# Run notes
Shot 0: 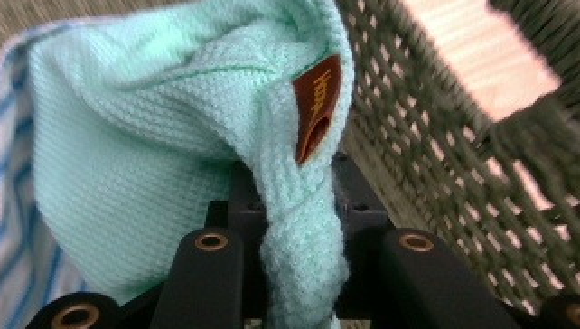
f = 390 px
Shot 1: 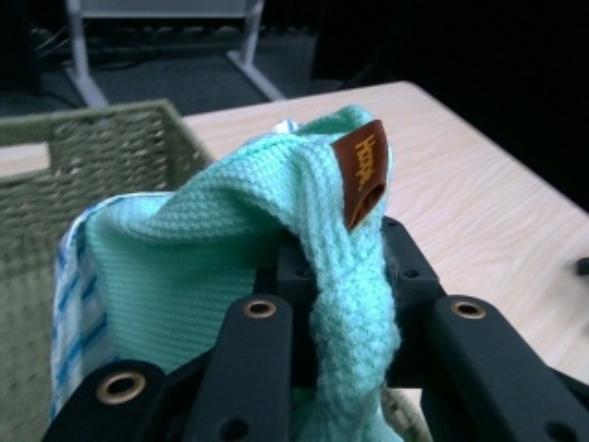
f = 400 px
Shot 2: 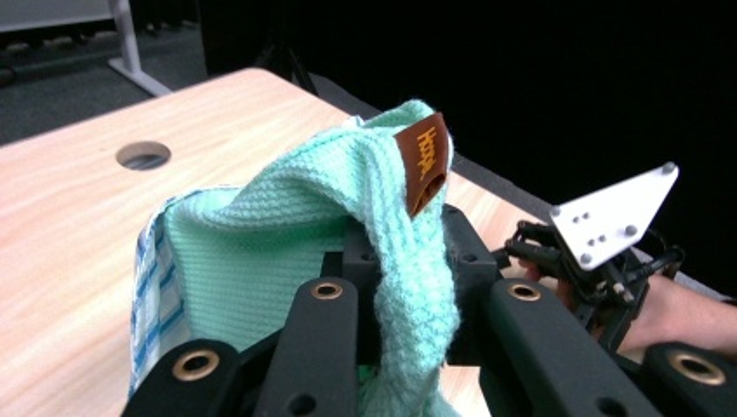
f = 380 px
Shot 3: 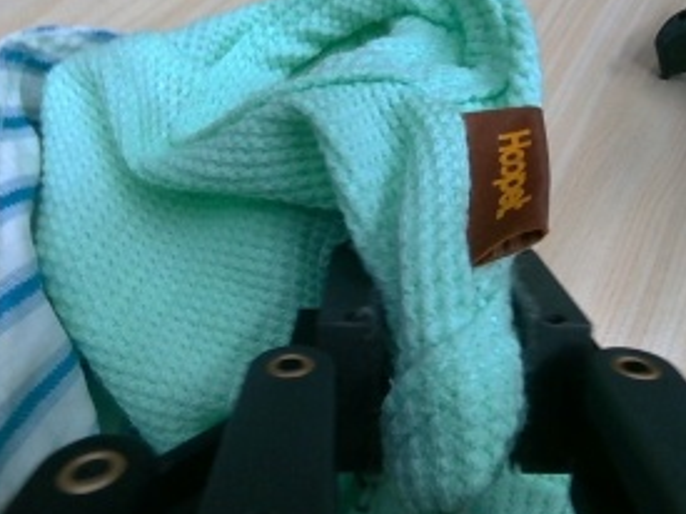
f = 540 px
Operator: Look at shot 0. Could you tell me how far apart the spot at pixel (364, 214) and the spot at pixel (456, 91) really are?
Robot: From the spot at pixel (364, 214) to the spot at pixel (456, 91) it is 79 millimetres.
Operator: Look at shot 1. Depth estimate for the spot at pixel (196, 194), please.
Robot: The z-distance from the camera to the spot at pixel (196, 194) is 112 millimetres.
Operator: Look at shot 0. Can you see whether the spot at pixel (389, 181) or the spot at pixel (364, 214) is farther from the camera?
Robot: Depth comparison of the spot at pixel (389, 181) and the spot at pixel (364, 214): the farther is the spot at pixel (389, 181).
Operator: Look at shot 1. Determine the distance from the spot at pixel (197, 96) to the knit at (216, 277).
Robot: In the real scene, the spot at pixel (197, 96) and the knit at (216, 277) are separated by 1779 millimetres, point to point.
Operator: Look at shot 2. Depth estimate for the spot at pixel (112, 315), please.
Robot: The distance from the camera to the spot at pixel (112, 315) is 264 millimetres.
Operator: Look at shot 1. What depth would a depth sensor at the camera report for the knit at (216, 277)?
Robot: Looking through the camera, the knit at (216, 277) is about 121 millimetres away.
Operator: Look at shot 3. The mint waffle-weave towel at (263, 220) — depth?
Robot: The mint waffle-weave towel at (263, 220) has a depth from the camera of 109 millimetres.
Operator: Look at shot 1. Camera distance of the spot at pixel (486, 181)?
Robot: The estimated depth of the spot at pixel (486, 181) from the camera is 581 millimetres.
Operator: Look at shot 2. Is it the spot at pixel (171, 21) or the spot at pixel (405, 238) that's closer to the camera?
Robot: Between the spot at pixel (171, 21) and the spot at pixel (405, 238), the one more in the foreground is the spot at pixel (405, 238).
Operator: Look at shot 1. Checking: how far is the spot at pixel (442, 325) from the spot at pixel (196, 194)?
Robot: From the spot at pixel (442, 325) to the spot at pixel (196, 194) it is 73 millimetres.
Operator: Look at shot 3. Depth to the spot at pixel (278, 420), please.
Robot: From where the picture was taken, the spot at pixel (278, 420) is about 61 millimetres away.
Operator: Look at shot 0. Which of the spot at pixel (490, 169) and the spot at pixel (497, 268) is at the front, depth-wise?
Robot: Between the spot at pixel (497, 268) and the spot at pixel (490, 169), the nearer to the camera turns out to be the spot at pixel (490, 169).
